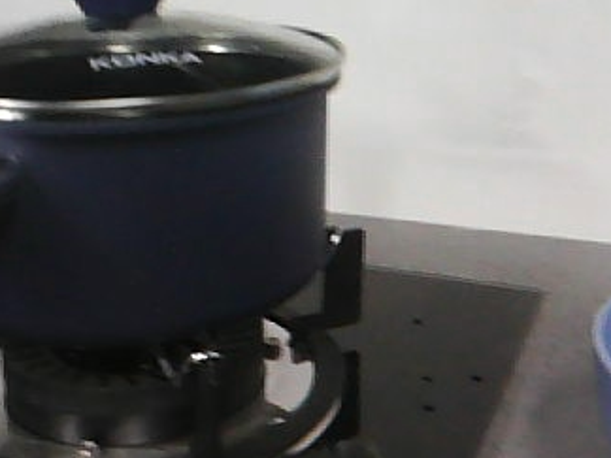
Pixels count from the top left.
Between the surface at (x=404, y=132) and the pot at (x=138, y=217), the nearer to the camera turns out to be the pot at (x=138, y=217).
